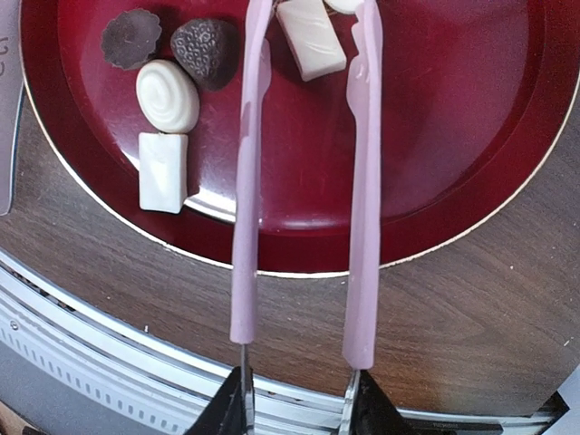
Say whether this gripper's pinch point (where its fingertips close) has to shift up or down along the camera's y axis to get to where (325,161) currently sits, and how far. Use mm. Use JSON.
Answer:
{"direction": "up", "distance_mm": 80}

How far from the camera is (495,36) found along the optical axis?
0.119m

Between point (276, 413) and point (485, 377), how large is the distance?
6.98 inches

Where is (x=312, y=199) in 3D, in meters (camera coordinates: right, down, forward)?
(0.009, -0.008, 0.150)

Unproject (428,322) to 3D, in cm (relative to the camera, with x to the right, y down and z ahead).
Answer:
(8.7, 6.9, 17.9)

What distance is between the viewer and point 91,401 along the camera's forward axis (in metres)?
0.217

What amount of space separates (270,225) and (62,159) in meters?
0.111

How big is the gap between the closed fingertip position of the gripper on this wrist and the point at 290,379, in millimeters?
121

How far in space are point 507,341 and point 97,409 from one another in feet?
1.238

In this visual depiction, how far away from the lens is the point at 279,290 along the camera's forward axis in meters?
0.171

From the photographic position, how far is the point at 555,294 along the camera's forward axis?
0.174 m

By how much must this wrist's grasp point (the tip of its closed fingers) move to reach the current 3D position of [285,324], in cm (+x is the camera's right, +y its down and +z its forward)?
(-0.7, 1.2, 8.7)

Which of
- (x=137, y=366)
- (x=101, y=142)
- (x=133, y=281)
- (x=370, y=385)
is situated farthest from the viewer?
(x=137, y=366)

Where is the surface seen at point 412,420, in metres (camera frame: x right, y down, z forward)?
(0.105, 0.182, 0.217)

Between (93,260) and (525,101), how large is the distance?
0.900ft

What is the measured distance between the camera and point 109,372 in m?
0.199

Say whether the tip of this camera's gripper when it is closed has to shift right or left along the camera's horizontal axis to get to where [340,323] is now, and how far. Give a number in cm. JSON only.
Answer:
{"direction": "right", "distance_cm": 2.6}

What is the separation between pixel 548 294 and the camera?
17.4cm

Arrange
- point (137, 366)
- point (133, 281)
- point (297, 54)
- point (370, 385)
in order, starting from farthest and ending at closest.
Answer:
point (137, 366), point (133, 281), point (297, 54), point (370, 385)

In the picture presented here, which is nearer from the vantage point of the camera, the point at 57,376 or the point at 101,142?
the point at 101,142

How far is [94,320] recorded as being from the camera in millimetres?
186

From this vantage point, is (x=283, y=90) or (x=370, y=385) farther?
(x=283, y=90)

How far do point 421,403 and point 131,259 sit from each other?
0.247m

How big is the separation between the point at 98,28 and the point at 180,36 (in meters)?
0.062

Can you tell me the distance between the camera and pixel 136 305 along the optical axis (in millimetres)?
178

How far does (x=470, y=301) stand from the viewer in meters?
0.174

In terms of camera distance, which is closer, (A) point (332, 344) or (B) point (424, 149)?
(B) point (424, 149)
